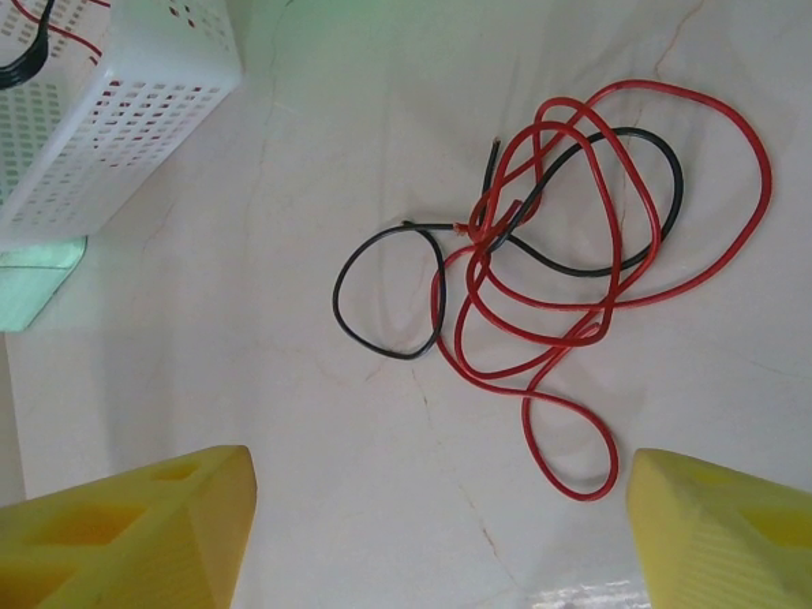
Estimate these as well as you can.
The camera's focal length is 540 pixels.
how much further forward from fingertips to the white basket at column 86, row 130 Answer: 26.6 centimeters.
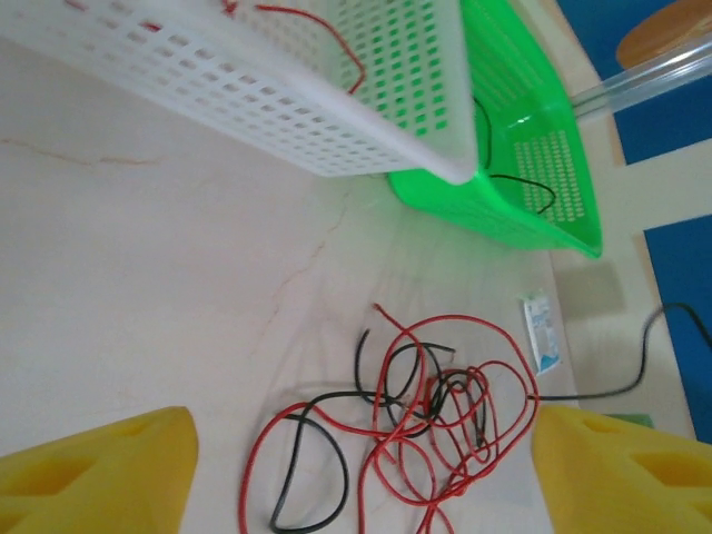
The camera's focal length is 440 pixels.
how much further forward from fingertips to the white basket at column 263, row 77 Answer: 12.2 centimeters.
